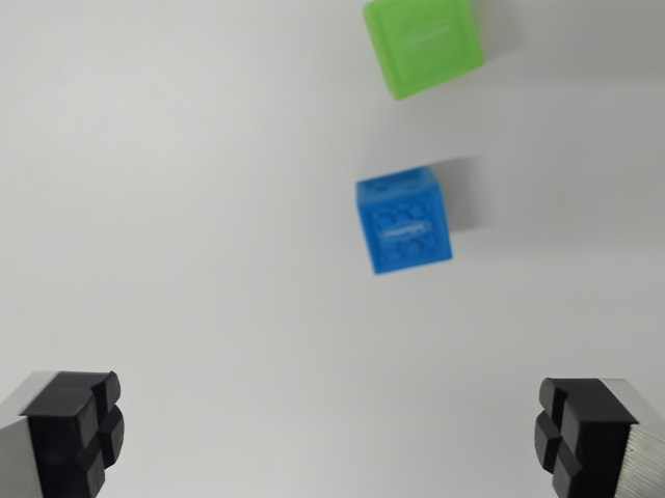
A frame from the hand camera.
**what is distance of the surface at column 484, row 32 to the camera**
The surface at column 484, row 32 sits about 0.341 meters away.

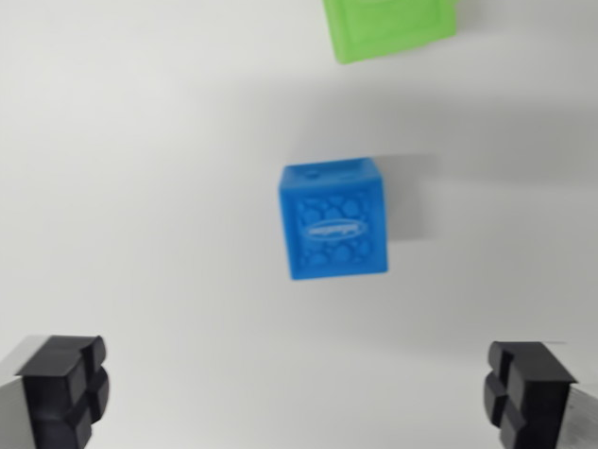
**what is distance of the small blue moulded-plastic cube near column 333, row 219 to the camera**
The small blue moulded-plastic cube near column 333, row 219 sits about 0.248 meters away.

